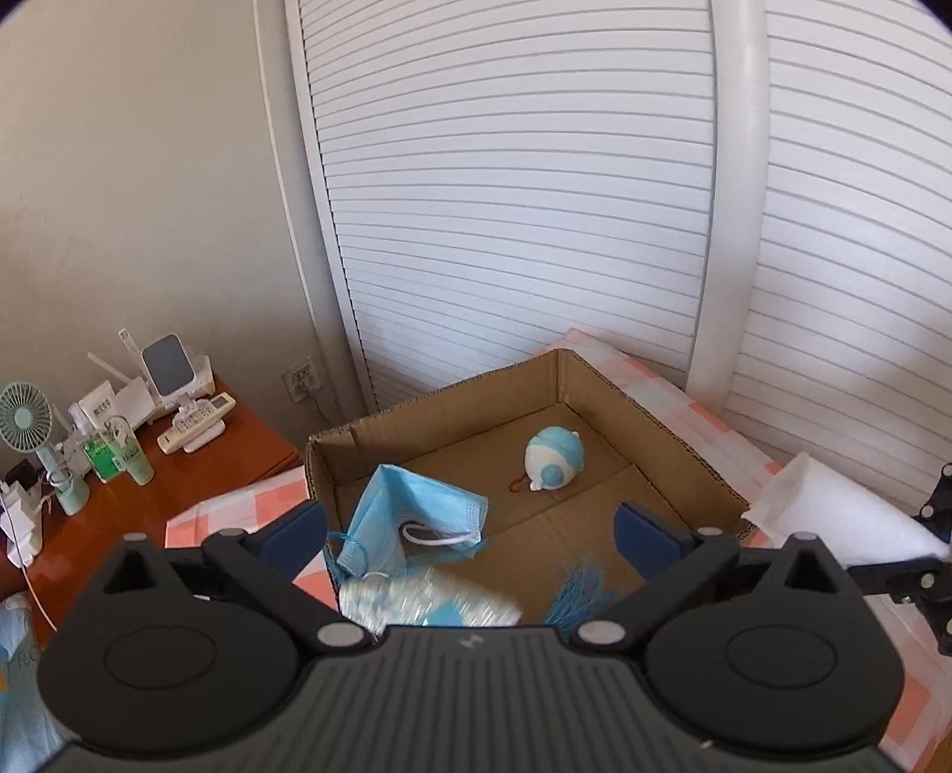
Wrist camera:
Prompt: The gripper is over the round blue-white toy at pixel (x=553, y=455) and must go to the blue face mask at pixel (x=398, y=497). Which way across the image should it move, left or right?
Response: Left.

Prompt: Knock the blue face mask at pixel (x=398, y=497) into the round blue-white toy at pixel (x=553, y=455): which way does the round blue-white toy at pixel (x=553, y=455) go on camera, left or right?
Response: Right.

